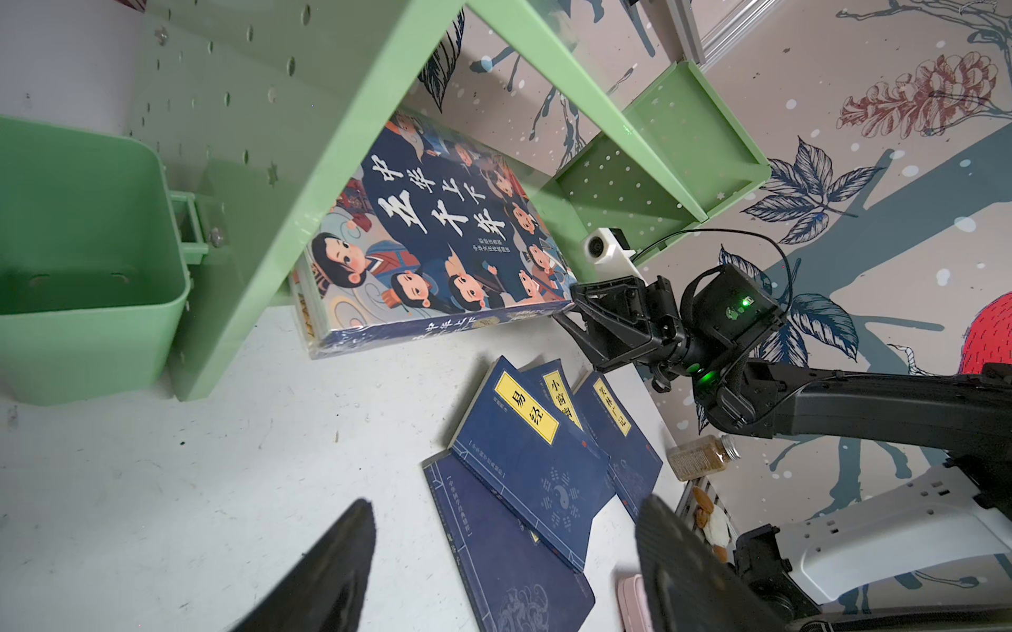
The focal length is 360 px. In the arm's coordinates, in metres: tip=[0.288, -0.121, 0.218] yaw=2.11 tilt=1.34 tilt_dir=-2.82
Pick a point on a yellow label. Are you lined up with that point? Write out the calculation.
Yellow label: at (511, 391)
Where the gripper would land if lowered vertically: (253, 614)
Offset right in the picture ≈ 0.179 m
Offset up in the picture ≈ 0.200 m
Picture right, in the arm's axes = (cos(yaw), sin(yaw)) = (cos(2.11), sin(2.11)) = (-0.513, 0.858)
Picture up, in the arm's axes = (-sin(yaw), cos(yaw)) = (-0.858, -0.513)
Move = offset right × picture right + offset up × picture up = 0.179 × (-0.513, 0.858) + 0.200 × (-0.858, -0.513) = (-0.263, 0.051) m
Goal = tip + move = (0.288, -0.121) + (-0.263, 0.051) = (0.025, -0.070) m
Length of the move = √((-0.263)² + 0.051²) = 0.268 m
Lined up (within 0.02 m)? 0.268 ≥ 0.02, so no
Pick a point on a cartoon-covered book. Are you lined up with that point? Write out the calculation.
Cartoon-covered book: at (430, 255)
Where the gripper would land if lowered vertically: (253, 614)
Offset right in the picture ≈ -0.011 m (measured parallel to the ground, though from here the point appears right of the landing spot)
Offset up in the picture ≈ 0.149 m
Picture right, in the arm's axes = (cos(yaw), sin(yaw)) = (cos(2.11), sin(2.11)) = (-0.513, 0.858)
Picture up, in the arm's axes = (-sin(yaw), cos(yaw)) = (-0.858, -0.513)
Move = offset right × picture right + offset up × picture up = -0.011 × (-0.513, 0.858) + 0.149 × (-0.858, -0.513) = (-0.122, -0.086) m
Goal = tip + move = (0.288, -0.121) + (-0.122, -0.086) = (0.166, -0.207) m
Length of the move = √((-0.122)² + (-0.086)²) = 0.149 m
Lined up (within 0.02 m)? 0.149 ≥ 0.02, so no
